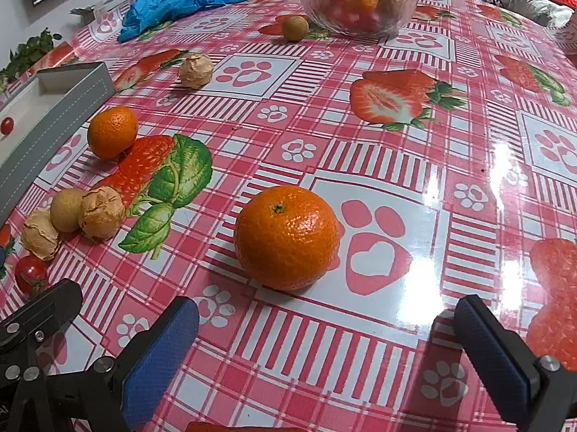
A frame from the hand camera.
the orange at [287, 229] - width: 3.6 centimeters
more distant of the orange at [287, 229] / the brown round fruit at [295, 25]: the brown round fruit
